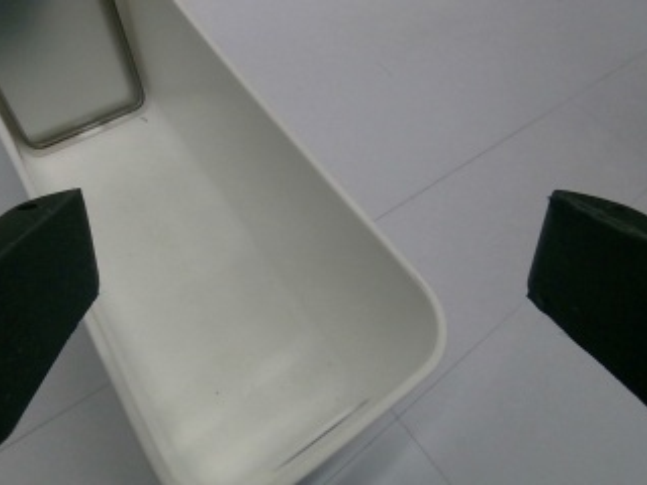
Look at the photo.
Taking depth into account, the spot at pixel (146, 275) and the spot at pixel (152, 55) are 5.0 in apart.
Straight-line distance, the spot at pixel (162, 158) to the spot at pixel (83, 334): 4.5 in.
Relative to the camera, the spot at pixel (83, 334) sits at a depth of 8.1 in.
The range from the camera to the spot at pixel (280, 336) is 8.9 in.
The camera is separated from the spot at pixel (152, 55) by 9.6 in.
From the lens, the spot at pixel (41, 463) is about 6.9 in away.
